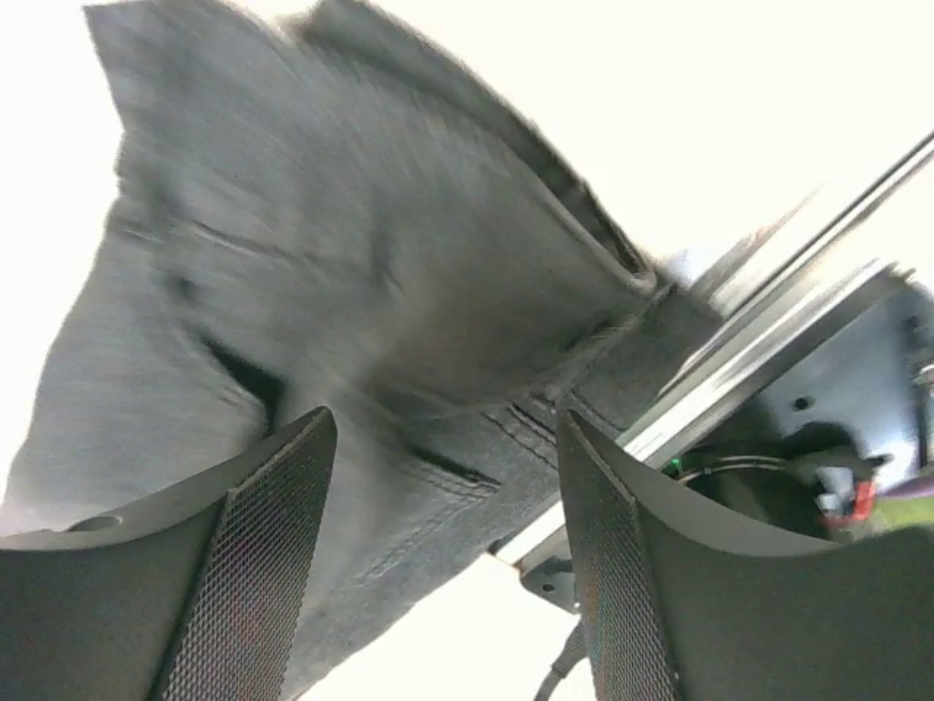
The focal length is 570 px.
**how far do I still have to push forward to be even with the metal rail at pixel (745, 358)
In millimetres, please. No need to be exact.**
47 millimeters

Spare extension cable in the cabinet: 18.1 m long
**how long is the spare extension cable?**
18.1 m

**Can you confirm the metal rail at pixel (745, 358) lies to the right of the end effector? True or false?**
true

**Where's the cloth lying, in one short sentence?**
The cloth is on a bright white surface.

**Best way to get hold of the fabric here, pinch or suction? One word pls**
Pinch

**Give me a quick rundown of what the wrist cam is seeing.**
A dark grey piece of fabric with stitched seams lies crumpled on a bright white surface, with two ridged gripper fingers reaching in from the bottom. A silvery metal rail runs diagonally on the right. Past it there's a blurry area with some cables and bits of red and green.

